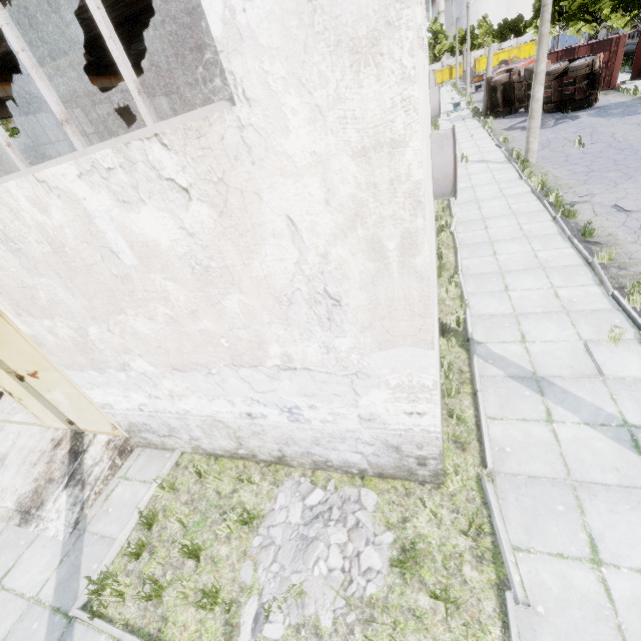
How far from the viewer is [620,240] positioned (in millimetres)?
8805

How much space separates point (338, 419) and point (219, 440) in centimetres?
267

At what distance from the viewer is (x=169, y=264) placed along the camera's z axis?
11.7ft

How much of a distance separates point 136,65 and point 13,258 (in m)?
25.2

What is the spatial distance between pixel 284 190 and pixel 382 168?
0.82 m

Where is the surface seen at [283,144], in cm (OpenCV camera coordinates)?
(-28, -136, 249)

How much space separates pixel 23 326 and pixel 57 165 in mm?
3466

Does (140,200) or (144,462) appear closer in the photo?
(140,200)

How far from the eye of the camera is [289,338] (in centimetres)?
381

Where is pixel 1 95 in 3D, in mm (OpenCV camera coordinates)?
(-12247, -8633, 12305)

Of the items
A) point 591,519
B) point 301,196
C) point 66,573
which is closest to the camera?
point 301,196

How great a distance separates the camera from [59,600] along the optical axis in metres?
5.07

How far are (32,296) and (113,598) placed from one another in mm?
4676

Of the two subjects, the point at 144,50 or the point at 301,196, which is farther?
the point at 144,50

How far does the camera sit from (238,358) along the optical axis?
430 cm

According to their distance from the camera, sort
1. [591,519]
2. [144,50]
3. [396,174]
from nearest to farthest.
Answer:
1. [396,174]
2. [591,519]
3. [144,50]

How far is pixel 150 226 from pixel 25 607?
6.55 m

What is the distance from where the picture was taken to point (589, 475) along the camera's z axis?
15.1 feet

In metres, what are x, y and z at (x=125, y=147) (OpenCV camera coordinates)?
(-1.73, -1.53, 2.84)

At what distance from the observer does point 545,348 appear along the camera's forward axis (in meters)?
6.55

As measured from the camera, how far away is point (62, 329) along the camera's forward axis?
16.3 ft

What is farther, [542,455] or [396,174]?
[542,455]

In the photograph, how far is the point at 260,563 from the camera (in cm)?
476
